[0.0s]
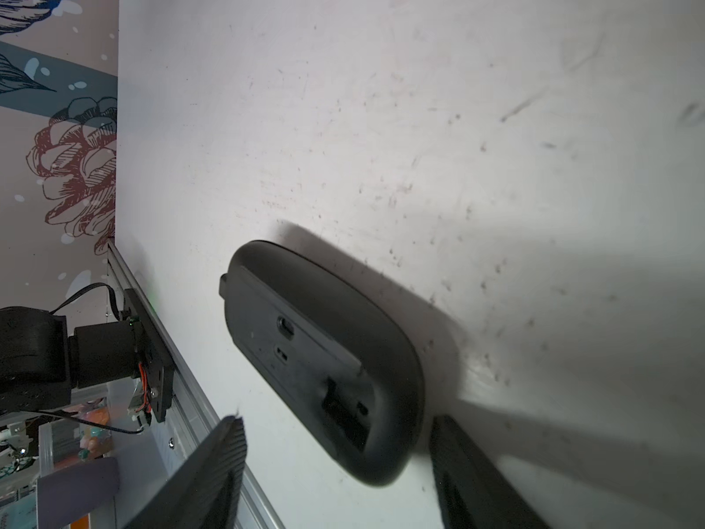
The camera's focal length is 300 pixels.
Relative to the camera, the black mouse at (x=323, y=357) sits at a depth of 9.9 centimeters.
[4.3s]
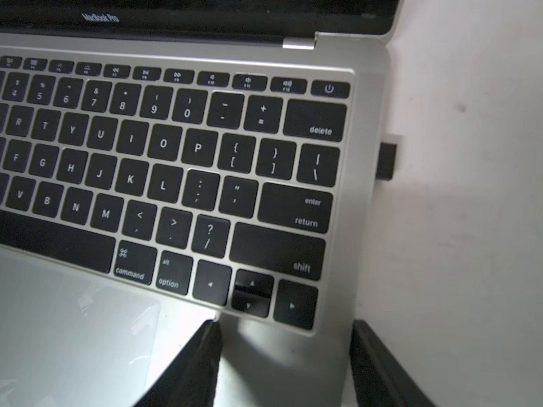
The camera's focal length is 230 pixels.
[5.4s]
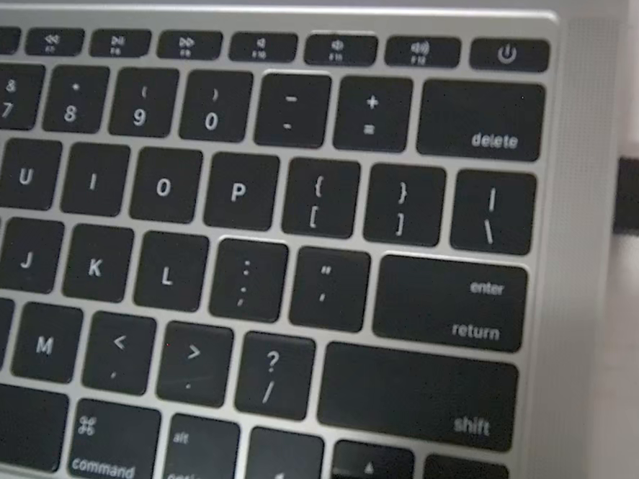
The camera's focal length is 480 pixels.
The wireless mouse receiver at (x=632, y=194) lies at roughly 9.0 centimeters from the camera.
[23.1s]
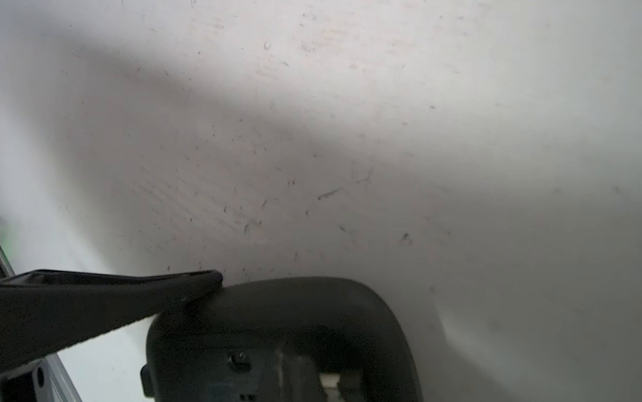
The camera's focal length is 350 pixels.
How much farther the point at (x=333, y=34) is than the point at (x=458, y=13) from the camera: 2.3 centimeters.
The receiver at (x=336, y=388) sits 10.1 centimeters from the camera.
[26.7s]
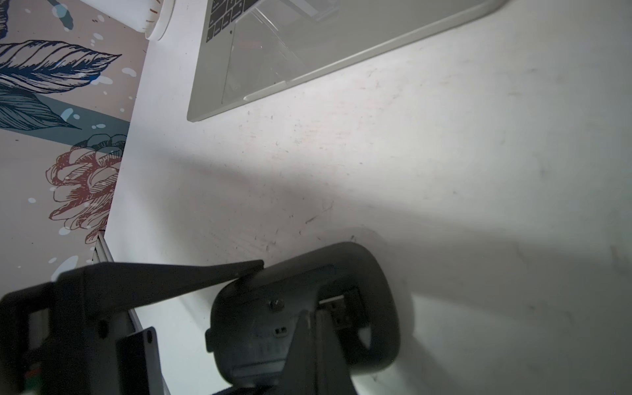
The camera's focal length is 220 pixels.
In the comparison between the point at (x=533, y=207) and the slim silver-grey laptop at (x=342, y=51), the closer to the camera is the point at (x=533, y=207).
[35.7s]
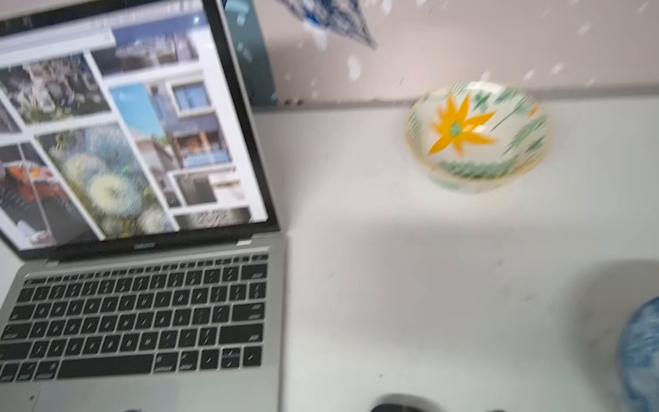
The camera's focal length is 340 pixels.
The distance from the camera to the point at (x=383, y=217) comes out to 34.0 centimeters.
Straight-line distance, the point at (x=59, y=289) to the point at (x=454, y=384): 39.6 centimeters.
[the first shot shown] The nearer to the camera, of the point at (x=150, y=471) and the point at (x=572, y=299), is the point at (x=572, y=299).
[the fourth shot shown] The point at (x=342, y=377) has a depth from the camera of 10.1 centimeters.
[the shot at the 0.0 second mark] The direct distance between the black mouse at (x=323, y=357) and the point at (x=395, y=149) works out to 7.1 centimeters.
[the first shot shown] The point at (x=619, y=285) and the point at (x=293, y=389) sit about 10.0 centimeters from each other.
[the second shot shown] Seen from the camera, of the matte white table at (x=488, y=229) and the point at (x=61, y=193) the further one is the point at (x=61, y=193).
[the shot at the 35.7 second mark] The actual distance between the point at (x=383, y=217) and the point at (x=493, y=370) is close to 15.4 centimeters.
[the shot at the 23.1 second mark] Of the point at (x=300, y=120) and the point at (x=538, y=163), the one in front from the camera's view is the point at (x=538, y=163).
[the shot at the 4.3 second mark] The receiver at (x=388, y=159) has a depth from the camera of 9.4 centimeters.
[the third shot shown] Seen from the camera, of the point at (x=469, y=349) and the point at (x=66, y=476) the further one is the point at (x=66, y=476).
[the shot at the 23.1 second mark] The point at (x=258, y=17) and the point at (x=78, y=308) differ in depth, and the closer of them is the point at (x=78, y=308).
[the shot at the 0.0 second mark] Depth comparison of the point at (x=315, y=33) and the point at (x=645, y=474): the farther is the point at (x=315, y=33).
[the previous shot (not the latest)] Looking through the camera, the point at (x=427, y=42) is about 10.8 centimeters away.
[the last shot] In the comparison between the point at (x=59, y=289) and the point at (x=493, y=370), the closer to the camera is the point at (x=493, y=370).
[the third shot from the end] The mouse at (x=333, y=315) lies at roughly 10.5 centimeters from the camera.
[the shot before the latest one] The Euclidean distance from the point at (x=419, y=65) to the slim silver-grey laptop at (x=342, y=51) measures 5.2 centimeters.
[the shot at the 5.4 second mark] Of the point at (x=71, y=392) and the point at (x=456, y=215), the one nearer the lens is the point at (x=456, y=215).
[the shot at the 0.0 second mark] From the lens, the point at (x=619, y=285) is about 6.8 centimeters away.
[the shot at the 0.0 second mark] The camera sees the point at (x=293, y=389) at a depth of 11.2 centimeters.
